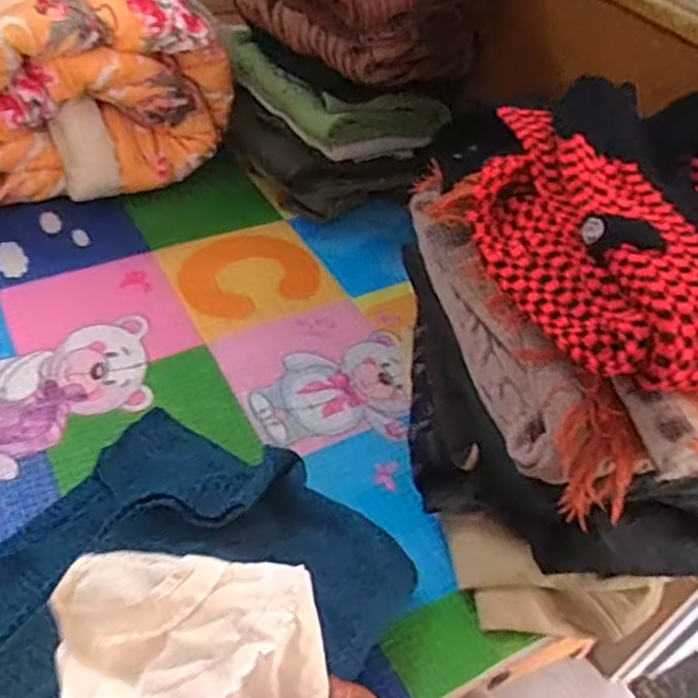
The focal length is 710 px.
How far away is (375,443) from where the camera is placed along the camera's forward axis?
0.767 meters

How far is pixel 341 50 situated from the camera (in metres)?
0.861

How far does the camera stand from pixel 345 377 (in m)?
0.811

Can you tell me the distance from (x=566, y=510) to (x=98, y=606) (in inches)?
13.18

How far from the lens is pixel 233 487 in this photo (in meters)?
0.645

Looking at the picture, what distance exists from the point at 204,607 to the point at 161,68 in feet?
2.529

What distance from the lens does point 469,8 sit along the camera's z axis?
0.844 m

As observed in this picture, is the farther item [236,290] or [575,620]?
[236,290]

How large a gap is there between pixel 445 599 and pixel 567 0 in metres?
0.646

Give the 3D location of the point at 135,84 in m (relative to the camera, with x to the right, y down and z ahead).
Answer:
(-0.297, -0.367, 0.945)

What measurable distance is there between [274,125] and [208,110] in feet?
0.327

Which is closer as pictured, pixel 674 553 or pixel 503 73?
pixel 674 553

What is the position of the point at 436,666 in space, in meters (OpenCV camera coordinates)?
(0.071, 0.261, 0.607)

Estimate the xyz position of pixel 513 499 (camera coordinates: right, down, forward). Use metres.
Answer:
(0.147, 0.134, 0.656)

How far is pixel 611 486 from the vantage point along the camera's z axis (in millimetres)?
531

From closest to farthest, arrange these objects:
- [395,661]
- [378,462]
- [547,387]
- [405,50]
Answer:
[547,387], [395,661], [378,462], [405,50]

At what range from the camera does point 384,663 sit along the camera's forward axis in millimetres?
597

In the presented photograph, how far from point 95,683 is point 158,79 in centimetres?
79.0

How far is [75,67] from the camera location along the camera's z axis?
907 millimetres

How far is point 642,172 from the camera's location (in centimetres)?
60.7

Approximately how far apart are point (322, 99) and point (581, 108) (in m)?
0.418

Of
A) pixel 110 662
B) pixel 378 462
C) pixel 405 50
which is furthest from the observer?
pixel 405 50

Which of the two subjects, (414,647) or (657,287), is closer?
(657,287)
